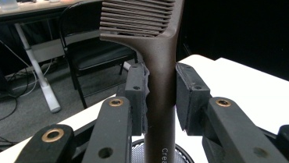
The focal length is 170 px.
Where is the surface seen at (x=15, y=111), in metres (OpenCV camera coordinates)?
(-0.972, 0.229, 1.295)

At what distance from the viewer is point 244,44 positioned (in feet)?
3.678

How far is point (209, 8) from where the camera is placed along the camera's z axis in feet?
4.156

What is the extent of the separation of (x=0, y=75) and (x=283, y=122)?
5.038 feet

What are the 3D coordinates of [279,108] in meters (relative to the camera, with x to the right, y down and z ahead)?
(0.291, 0.059, 0.358)

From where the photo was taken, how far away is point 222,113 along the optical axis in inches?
2.59

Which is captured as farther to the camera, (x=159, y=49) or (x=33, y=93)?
(x=33, y=93)

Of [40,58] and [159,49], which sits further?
[40,58]

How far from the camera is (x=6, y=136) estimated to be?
1.126 meters

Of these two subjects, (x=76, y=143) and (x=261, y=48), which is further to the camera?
(x=261, y=48)

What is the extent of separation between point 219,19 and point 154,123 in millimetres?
1334

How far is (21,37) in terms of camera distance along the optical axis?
1.211 meters

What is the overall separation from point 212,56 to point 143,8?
1.426 meters

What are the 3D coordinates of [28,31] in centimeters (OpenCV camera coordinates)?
(-98.9, -43.4, 144.8)

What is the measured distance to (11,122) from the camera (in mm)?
1214

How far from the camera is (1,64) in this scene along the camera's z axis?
4.726 ft

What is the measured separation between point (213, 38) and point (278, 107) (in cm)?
107.7

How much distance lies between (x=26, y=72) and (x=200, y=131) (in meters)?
1.951

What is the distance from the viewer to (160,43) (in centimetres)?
9.9

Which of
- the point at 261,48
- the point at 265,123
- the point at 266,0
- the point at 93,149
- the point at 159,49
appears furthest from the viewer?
the point at 261,48

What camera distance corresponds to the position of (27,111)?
1.295 meters

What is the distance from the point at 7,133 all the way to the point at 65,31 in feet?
2.696

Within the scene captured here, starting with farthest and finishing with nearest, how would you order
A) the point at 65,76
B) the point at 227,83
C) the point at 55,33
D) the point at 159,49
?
the point at 65,76 → the point at 55,33 → the point at 227,83 → the point at 159,49
